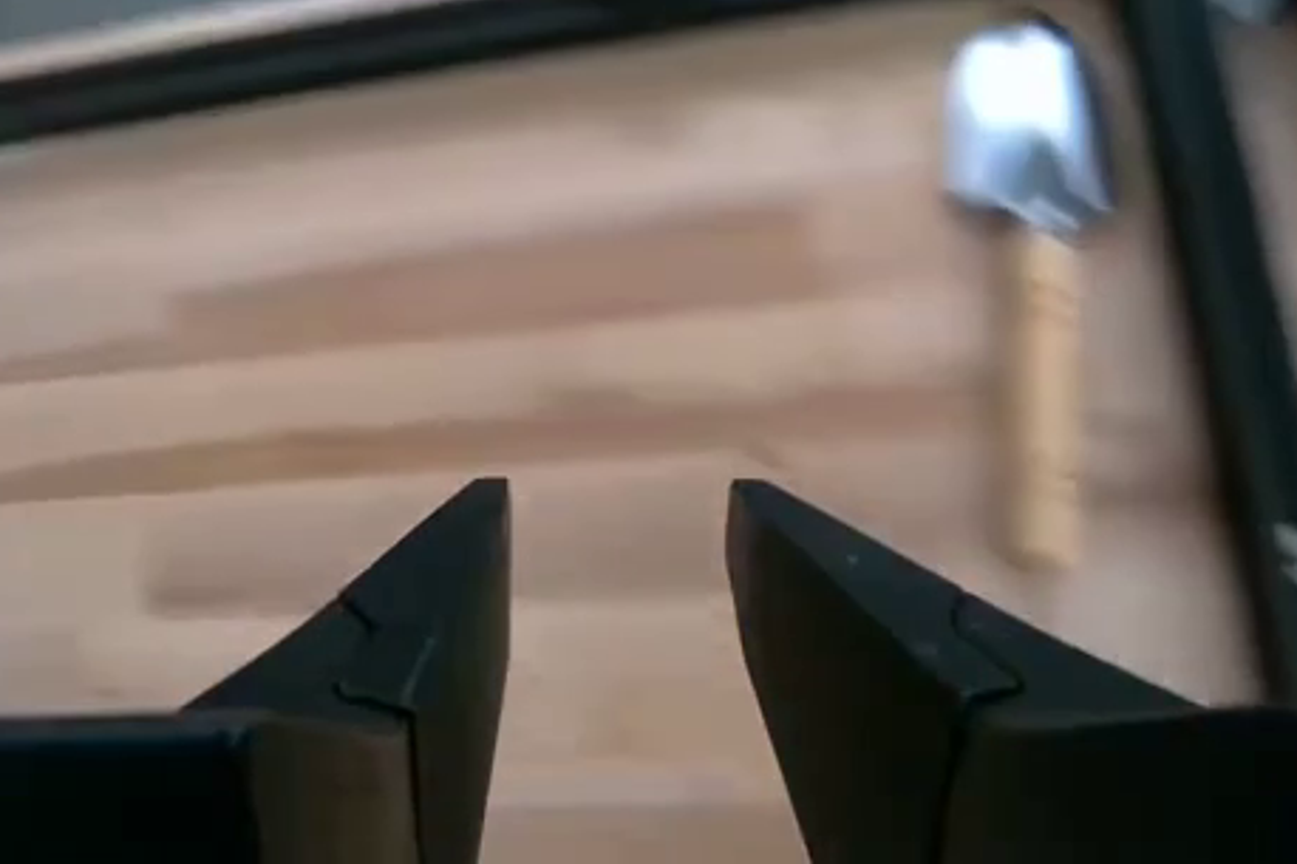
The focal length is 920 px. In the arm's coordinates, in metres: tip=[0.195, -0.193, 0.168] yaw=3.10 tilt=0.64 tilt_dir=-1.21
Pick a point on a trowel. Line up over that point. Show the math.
Trowel: pixel (1046, 383)
Going straight down, the gripper lands at: (745, 543)
Offset right in the picture ≈ 0.086 m
Offset up in the picture ≈ 0.045 m
Picture right, in the arm's axes = (cos(yaw), sin(yaw)) = (cos(3.10), sin(3.10)) = (-0.999, 0.042)
Picture up, in the arm's axes = (-sin(yaw), cos(yaw)) = (-0.042, -0.999)
Move = offset right × picture right + offset up × picture up = 0.086 × (-0.999, 0.042) + 0.045 × (-0.042, -0.999) = (-0.088, -0.041) m
Goal = tip + move = (0.195, -0.193) + (-0.088, -0.041) = (0.107, -0.234) m
Length of the move = √((-0.088)² + (-0.041)²) = 0.097 m
Lined up already (within 0.02 m)? 0.097 ≥ 0.02, so no
